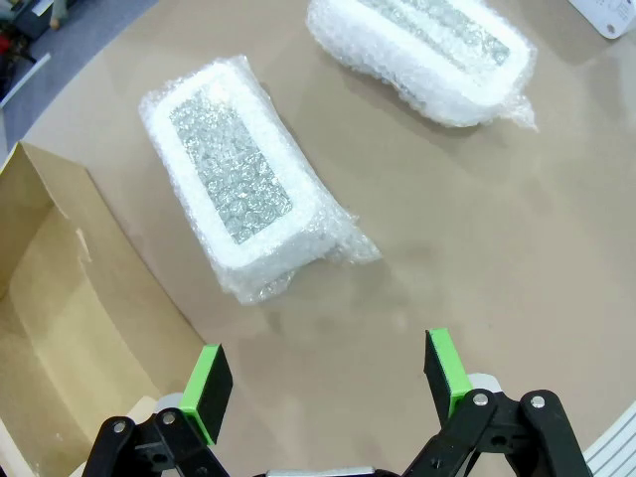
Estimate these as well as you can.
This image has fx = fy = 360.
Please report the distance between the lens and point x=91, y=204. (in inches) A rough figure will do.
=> 10
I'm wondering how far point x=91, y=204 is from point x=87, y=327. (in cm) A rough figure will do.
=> 11
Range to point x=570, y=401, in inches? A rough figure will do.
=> 8
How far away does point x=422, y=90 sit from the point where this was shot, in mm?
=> 207
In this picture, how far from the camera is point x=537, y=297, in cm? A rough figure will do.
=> 23
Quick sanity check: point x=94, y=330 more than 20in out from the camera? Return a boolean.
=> false
